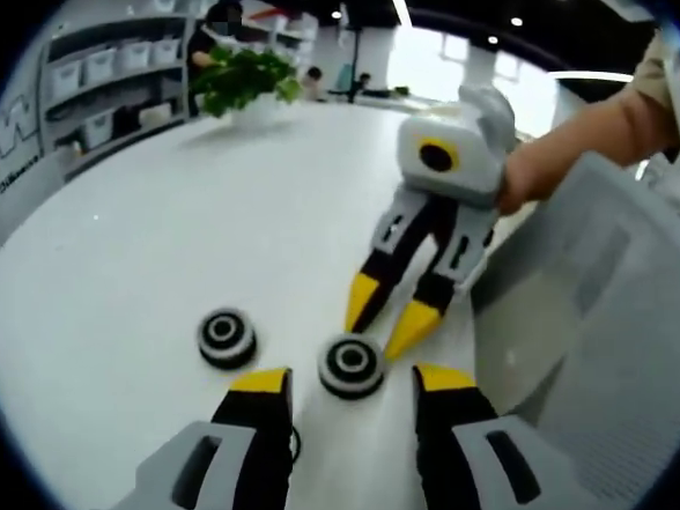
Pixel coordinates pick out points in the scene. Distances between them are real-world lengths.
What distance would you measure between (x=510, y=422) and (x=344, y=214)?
0.926ft

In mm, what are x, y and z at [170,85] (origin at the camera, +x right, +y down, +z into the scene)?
(-1842, -1814, 1682)

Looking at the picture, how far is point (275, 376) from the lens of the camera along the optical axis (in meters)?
0.095

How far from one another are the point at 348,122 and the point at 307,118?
0.561ft

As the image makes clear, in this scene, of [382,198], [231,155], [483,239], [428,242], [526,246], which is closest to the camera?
[483,239]

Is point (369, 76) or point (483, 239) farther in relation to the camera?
point (369, 76)

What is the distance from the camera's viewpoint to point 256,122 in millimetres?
652

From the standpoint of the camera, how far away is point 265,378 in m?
0.092

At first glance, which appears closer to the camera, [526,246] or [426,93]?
[526,246]

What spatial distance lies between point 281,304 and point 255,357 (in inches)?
2.04

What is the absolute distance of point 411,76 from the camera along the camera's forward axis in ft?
12.197

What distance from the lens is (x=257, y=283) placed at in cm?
20.8

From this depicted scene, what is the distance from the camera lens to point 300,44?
2934 mm

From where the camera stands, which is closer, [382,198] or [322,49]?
[382,198]

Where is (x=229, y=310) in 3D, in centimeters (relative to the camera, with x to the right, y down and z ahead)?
(-7.9, 4.0, 16.1)

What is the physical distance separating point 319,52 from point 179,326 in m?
5.394

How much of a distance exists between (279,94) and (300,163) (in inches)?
14.43

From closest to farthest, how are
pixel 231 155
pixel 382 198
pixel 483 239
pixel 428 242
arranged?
pixel 483 239 < pixel 428 242 < pixel 382 198 < pixel 231 155

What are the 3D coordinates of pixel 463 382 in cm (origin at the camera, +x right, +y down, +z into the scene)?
(5.0, 5.2, 8.2)

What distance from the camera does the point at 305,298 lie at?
200mm

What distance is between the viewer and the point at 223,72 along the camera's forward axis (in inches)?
18.57

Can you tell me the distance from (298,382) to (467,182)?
17.2cm

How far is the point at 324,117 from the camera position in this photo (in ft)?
2.994
